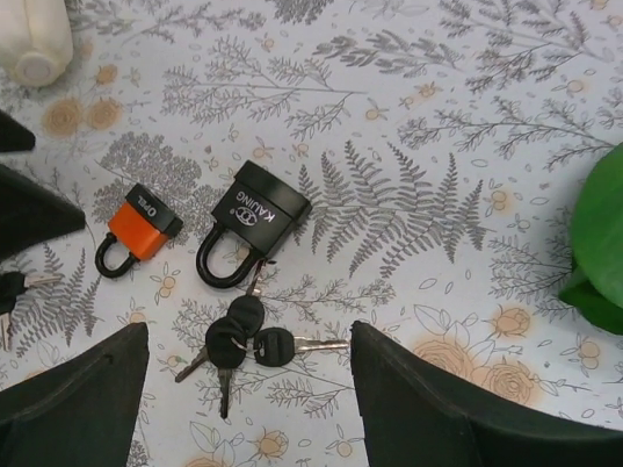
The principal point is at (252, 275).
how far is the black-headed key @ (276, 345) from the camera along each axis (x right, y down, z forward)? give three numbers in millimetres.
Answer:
(17, 47, 308)
